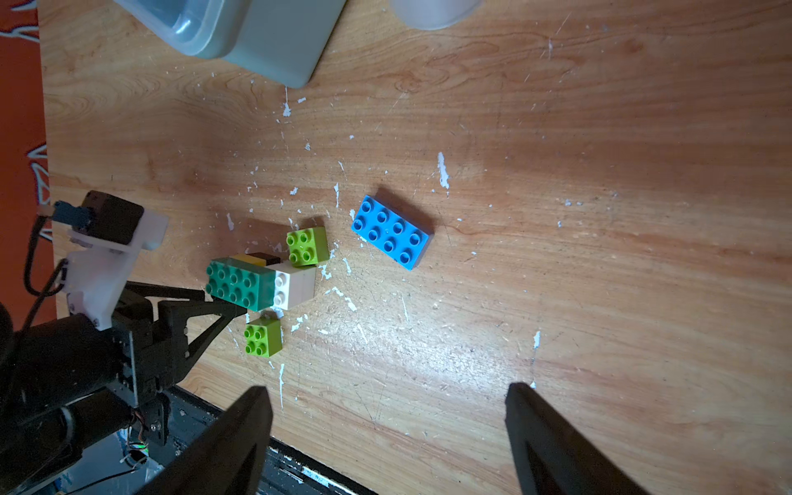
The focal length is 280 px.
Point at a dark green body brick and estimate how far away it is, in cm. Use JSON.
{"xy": [237, 281], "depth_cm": 24.7}
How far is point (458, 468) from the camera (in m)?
0.238
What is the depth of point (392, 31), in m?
0.235
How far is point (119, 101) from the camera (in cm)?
40.2
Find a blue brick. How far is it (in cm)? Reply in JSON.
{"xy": [391, 231], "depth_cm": 22.7}
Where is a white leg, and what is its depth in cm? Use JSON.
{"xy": [298, 285], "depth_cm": 26.4}
